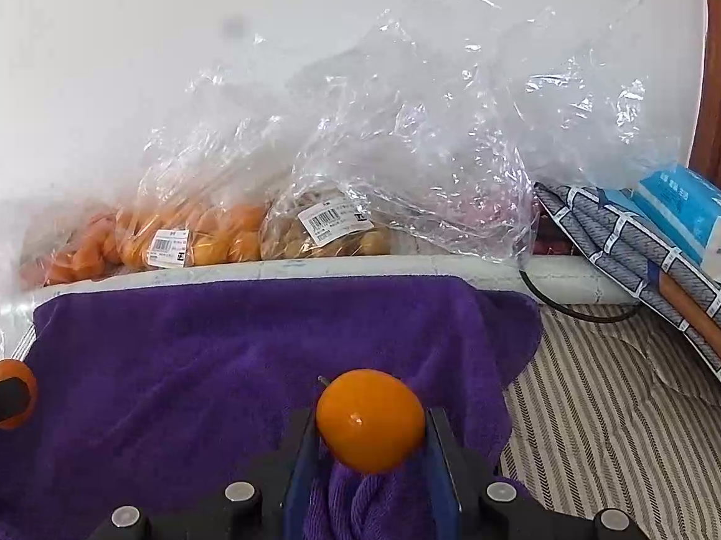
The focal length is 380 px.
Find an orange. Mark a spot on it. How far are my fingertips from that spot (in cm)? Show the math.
Where the fingertips would meet: pixel (372, 428), depth ≈ 12.9 cm
Orange: pixel (370, 420), depth ≈ 10.3 cm
Ahead = object depth - fingertip depth = 10.3 - 12.9 = -2.6 cm
Right of the fingertips ≈ -0.1 cm
Down from the fingertips ≈ -1.0 cm
Straight-line distance = sqrt(ahead^2 + right^2 + down^2) = sqrt((-2.6)^2 + (-0.1)^2 + (-1.0)^2) = 2.8 cm
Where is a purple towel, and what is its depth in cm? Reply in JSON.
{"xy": [163, 386], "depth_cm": 22.2}
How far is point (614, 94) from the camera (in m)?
0.13
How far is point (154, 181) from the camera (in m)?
0.34
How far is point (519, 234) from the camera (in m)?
0.22
